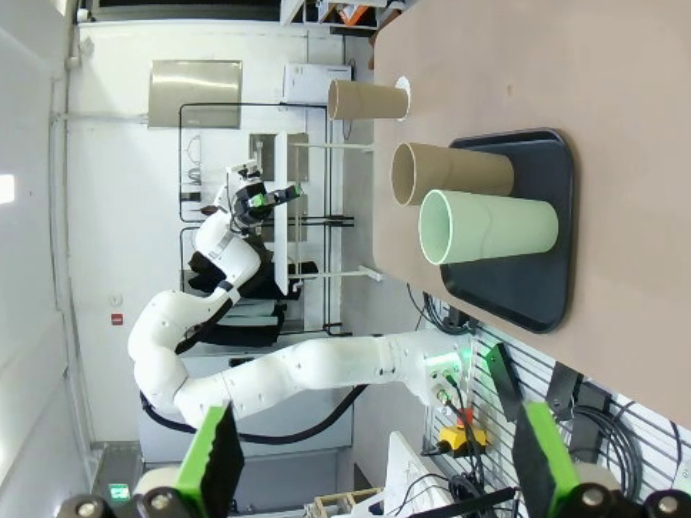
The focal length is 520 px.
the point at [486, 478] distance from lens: 1037 millimetres
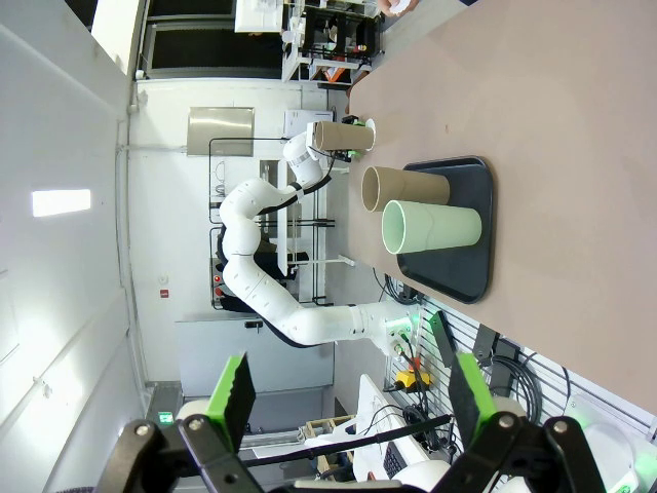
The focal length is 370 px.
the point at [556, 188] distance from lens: 433 millimetres
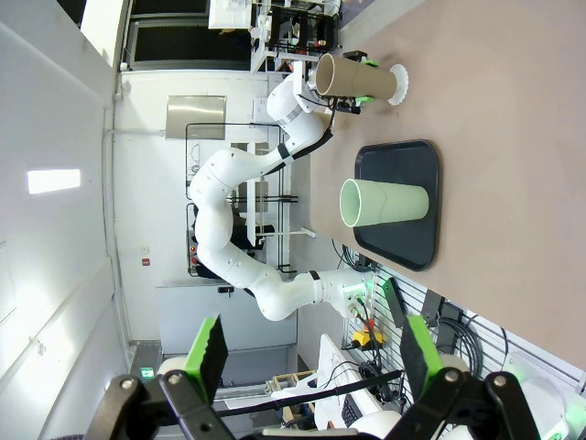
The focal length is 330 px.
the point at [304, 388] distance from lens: 1312 millimetres
